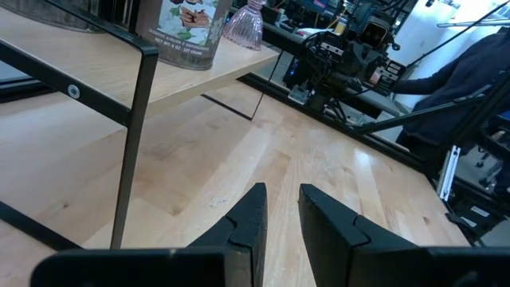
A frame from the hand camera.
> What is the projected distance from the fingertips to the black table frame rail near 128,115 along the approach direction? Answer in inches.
Something like 1.3 inches.
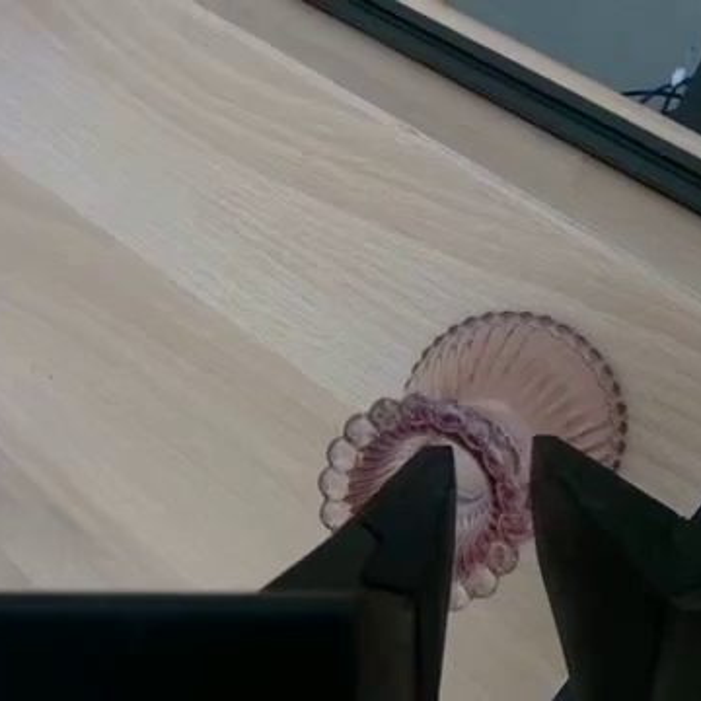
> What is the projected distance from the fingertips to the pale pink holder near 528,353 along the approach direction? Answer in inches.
Something like 2.8 inches.
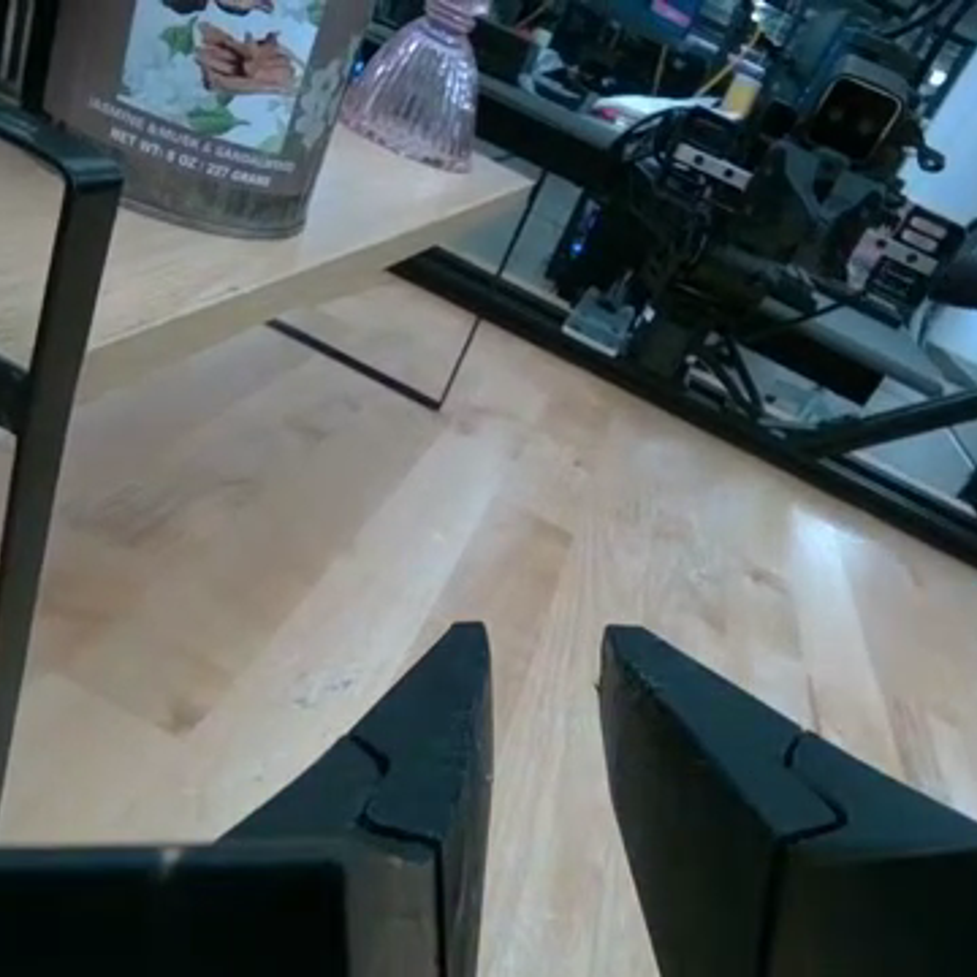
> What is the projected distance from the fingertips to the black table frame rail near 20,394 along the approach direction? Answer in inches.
Something like 1.3 inches.
